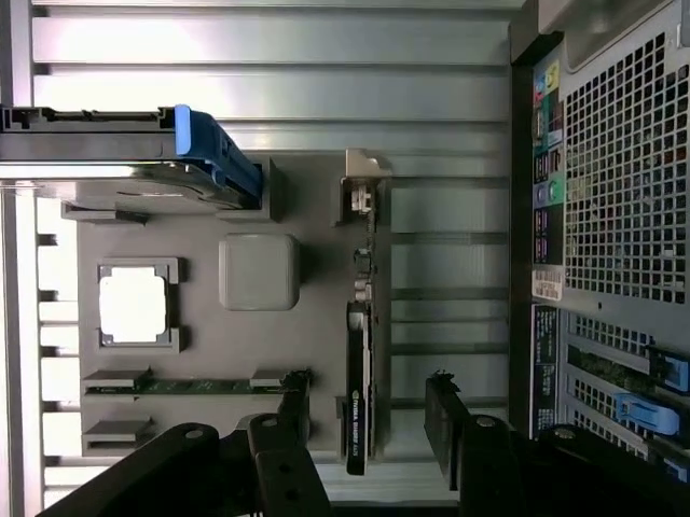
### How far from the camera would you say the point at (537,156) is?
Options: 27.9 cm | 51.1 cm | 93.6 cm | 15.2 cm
27.9 cm

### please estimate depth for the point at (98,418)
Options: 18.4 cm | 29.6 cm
29.6 cm

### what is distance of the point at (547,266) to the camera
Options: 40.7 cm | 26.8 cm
26.8 cm

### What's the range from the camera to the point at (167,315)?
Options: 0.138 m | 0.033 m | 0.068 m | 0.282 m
0.282 m

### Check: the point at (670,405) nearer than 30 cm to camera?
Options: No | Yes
Yes

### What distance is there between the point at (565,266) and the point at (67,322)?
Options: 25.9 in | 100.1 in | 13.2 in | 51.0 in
13.2 in

